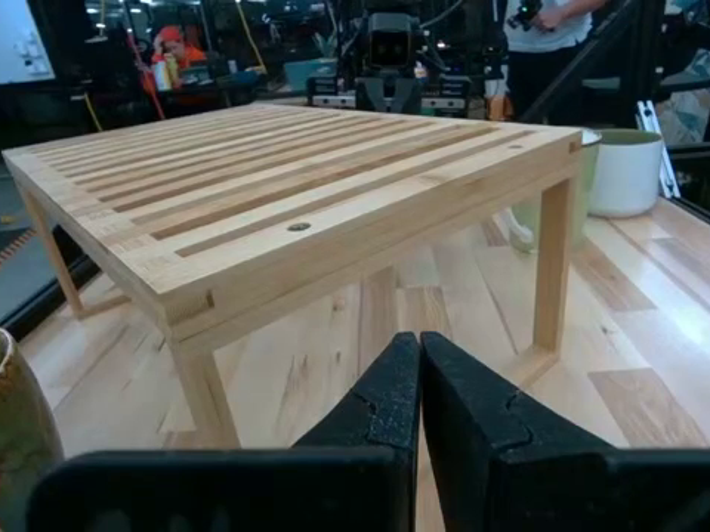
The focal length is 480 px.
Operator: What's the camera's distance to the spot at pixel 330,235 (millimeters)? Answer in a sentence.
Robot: Relative to the camera, the spot at pixel 330,235 sits at a depth of 177 millimeters.
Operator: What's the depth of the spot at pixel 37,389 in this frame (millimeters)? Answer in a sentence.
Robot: The distance between the lens and the spot at pixel 37,389 is 242 millimeters.
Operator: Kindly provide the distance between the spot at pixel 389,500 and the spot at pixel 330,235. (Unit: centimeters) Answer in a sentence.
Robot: The distance from the spot at pixel 389,500 to the spot at pixel 330,235 is 14.5 centimeters.
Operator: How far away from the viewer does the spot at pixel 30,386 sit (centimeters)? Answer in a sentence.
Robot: The spot at pixel 30,386 has a depth from the camera of 23.5 centimeters.
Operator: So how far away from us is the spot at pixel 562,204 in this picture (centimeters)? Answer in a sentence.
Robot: From where the picture was taken, the spot at pixel 562,204 is about 29.0 centimeters away.
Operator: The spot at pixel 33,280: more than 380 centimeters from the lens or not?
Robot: no
